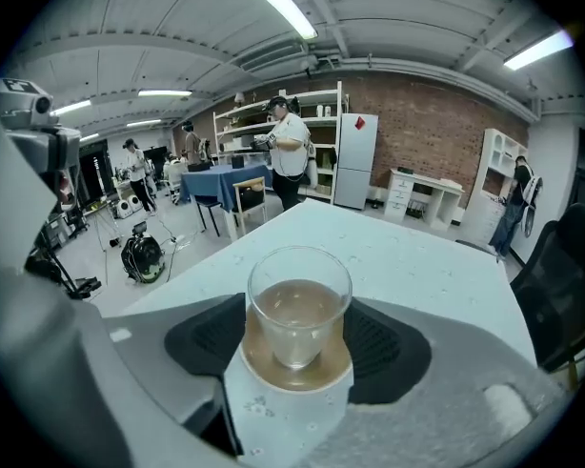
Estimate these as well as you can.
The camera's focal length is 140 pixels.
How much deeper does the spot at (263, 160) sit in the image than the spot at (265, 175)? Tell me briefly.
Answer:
Estimated 3.9 ft.
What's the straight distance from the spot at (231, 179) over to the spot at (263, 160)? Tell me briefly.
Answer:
Estimated: 6.0 ft.
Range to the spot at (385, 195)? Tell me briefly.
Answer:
Approximately 7.5 ft.
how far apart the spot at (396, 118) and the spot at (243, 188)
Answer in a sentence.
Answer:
I'd say 8.9 ft.
